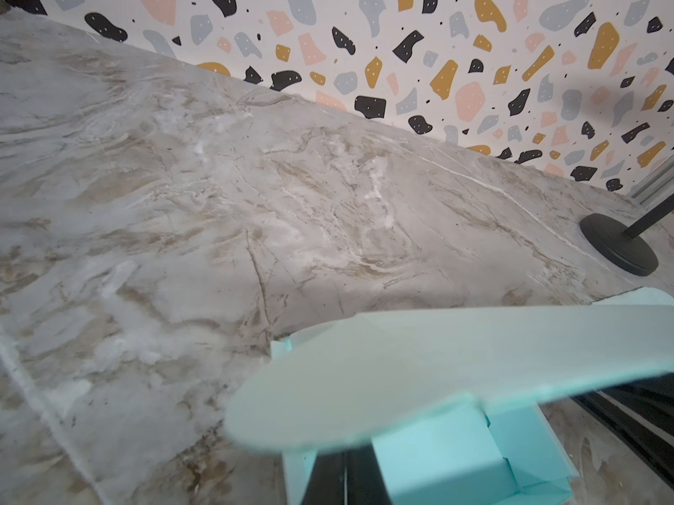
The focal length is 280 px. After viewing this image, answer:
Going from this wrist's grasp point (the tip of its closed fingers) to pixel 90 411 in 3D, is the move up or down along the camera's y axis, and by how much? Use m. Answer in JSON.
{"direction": "down", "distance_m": 0.023}

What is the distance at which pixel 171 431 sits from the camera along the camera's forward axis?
0.501 ft

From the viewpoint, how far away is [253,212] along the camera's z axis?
273mm

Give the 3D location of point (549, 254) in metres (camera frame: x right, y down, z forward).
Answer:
(0.284, 0.003, 0.372)

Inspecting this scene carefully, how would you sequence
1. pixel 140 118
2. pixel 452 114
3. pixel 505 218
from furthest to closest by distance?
1. pixel 452 114
2. pixel 505 218
3. pixel 140 118

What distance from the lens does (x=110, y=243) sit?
0.21 m

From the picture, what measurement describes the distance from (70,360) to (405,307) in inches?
8.96

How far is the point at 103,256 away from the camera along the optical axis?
20.6cm

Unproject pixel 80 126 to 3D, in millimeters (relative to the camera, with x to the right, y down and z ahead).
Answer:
(-242, -111, 282)

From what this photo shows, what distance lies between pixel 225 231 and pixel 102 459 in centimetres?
15.8

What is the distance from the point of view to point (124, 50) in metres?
0.39

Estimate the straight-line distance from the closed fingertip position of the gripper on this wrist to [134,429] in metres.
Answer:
0.13

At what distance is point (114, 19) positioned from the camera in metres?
0.42

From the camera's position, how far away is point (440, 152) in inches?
18.72

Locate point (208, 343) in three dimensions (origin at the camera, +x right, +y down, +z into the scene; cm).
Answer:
(-8.4, 5.6, 18.7)

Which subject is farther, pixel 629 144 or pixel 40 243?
pixel 629 144

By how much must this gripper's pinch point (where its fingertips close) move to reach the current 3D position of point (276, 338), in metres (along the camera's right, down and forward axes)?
(-0.044, 0.003, 0.109)

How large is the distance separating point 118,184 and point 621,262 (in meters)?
0.62

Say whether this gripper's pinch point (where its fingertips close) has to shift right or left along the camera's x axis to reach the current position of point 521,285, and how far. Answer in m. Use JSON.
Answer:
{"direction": "right", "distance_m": 0.207}

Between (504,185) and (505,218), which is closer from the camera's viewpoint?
(505,218)

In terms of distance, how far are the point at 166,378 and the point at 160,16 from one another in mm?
474

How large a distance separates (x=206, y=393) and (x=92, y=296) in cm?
9.7

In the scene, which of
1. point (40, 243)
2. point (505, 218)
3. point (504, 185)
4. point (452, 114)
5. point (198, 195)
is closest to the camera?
point (40, 243)

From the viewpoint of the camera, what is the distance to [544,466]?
0.16 m

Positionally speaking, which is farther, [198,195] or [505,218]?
[505,218]

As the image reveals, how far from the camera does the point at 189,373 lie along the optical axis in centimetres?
17.3

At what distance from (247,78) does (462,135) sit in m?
0.40
